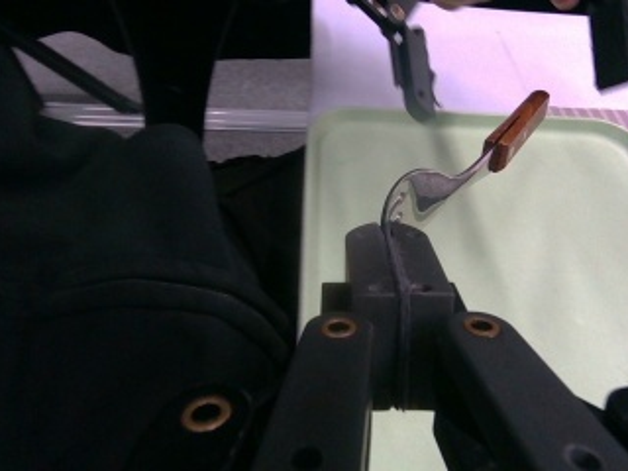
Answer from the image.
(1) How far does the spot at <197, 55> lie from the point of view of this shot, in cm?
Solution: The spot at <197, 55> sits about 41.8 cm away.
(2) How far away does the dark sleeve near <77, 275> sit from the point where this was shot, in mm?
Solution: Somewhere near 205 mm.
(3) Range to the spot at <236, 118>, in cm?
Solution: Maybe 149.6 cm.
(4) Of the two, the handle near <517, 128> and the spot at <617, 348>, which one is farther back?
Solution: The more distant is the spot at <617, 348>.
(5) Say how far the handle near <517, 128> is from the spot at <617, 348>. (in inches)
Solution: Approximately 5.6 in.
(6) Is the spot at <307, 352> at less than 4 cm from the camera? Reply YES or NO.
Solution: NO
